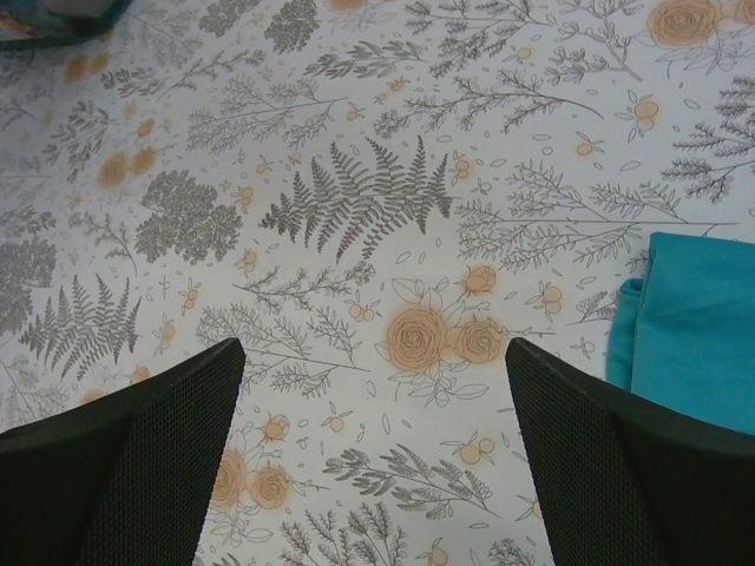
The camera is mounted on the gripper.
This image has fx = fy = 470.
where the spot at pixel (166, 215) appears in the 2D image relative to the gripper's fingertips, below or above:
above
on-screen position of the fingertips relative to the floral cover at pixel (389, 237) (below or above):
below
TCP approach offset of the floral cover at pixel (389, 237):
16 centimeters
